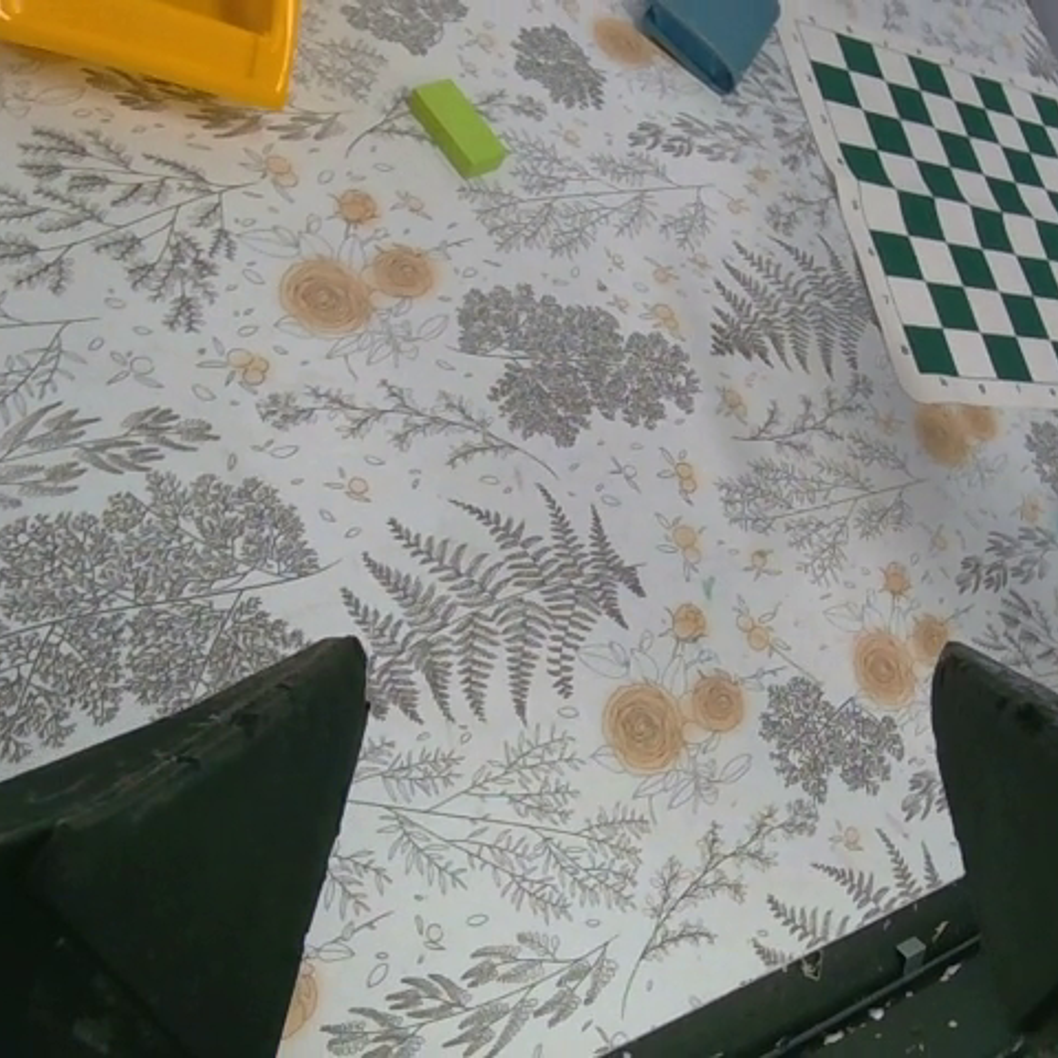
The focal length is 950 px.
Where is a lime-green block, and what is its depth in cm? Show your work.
Location: (446, 111)
Edge pixels: (423, 85), (492, 171)
Apparent size = √((492 − 423)² + (171 − 85)²) = 110 px
True size ≈ 5.6 cm
Depth = focal length × true size / apparent size = 950 × 5.6 / 110 = 48.4 cm
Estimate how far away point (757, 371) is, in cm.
53.2
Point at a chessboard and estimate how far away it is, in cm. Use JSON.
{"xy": [1023, 320], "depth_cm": 67.6}
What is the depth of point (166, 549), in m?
0.350
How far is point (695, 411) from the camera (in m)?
0.498
